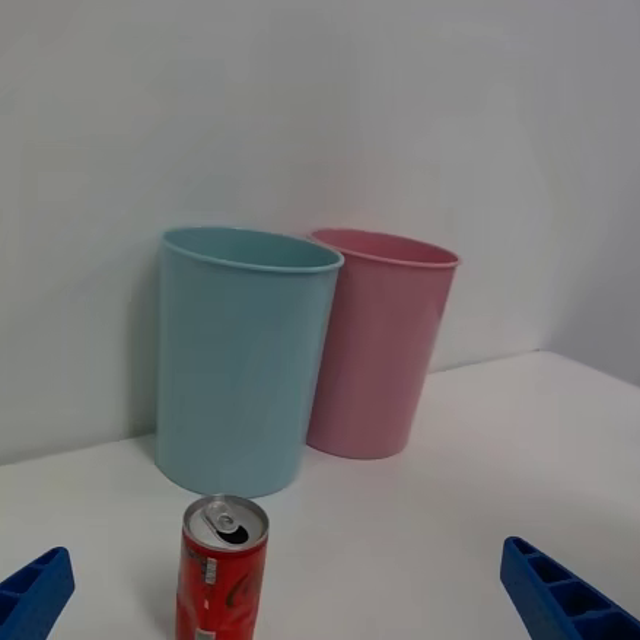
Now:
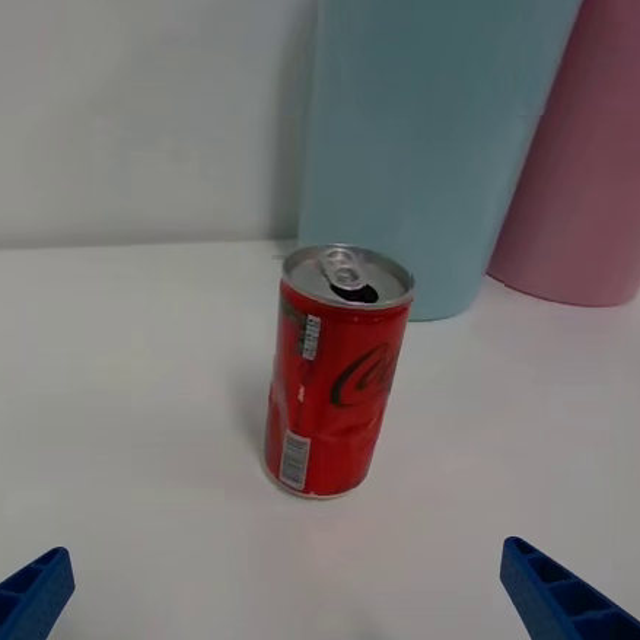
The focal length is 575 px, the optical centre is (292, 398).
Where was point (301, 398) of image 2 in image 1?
[206, 607]
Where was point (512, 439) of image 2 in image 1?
[343, 585]
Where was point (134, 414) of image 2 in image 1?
[66, 631]
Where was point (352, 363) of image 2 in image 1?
[238, 580]
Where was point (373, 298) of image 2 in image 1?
[246, 537]
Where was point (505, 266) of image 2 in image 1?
[316, 437]
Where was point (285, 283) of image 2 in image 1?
[186, 534]
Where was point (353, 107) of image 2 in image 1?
[196, 361]
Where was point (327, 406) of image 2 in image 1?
[224, 608]
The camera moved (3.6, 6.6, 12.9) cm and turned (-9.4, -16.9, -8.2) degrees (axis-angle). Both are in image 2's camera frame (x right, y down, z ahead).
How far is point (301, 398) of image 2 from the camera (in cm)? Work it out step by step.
Match in image 1: (206, 607)
Lens distortion: small
With the camera's turn undone = (206, 607) rotated by (9.4, 16.9, 8.2) degrees = (356, 502)
Disparity in y = 502 - 398 = 104 px
Pixels from centre = 502 - 398 = 104 px
Depth = (focal length * move down - pixels from centre * move ahead) / disparity = (575 * 6.6 - 104 * 12.9) / 104 = (3795 - 1341.6) / 104 = 2453.4 / 104 = 23.6 cm
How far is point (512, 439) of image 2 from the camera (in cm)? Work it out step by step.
Match in image 1: (343, 585)
Lens distortion: small
With the camera's turn undone = (343, 585) rotated by (9.4, 16.9, 8.2) degrees = (496, 511)
Disparity in y = 511 - 439 = 72 px
Pixels from centre = 511 - 398 = 113 px
Depth = (focal length * move down - pixels from centre * move ahead) / disparity = (575 * 6.6 - 113 * 12.9) / 72 = (3795 - 1457.7) / 72 = 2337.3 / 72 = 32.5 cm
